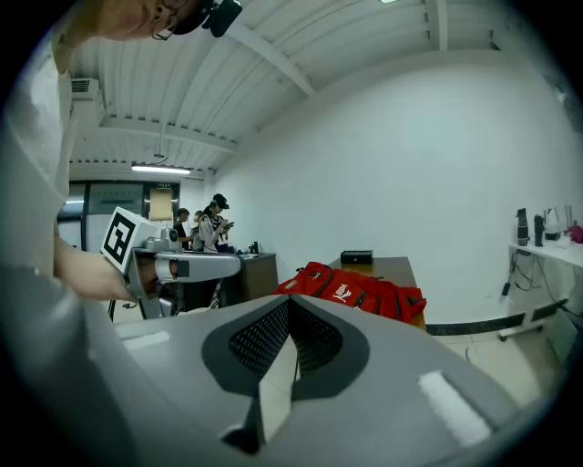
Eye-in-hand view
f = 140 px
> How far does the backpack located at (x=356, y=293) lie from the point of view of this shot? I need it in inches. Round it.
Approx. 17 inches
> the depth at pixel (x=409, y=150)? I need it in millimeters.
Approx. 816 millimeters
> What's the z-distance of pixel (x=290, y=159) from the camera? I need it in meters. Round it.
Approx. 1.58 meters
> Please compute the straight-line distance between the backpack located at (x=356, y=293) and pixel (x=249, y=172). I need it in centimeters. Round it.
Approx. 230 centimeters
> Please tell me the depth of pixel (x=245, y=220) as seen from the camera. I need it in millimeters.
Approx. 2267 millimeters
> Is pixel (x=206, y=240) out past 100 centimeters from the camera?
Yes
